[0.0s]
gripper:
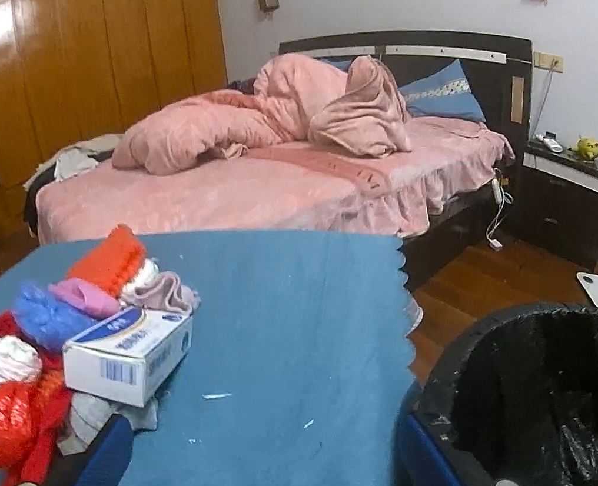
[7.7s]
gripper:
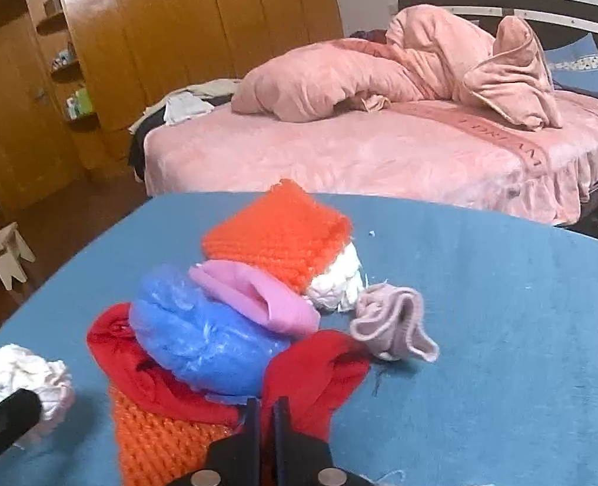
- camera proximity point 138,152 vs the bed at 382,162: The bed at 382,162.
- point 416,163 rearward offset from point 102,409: 1.4 ft.
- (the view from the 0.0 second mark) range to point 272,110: 4.1 ft.
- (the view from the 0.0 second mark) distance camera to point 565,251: 4.5 ft.
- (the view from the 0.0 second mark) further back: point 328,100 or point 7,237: Point 7,237.
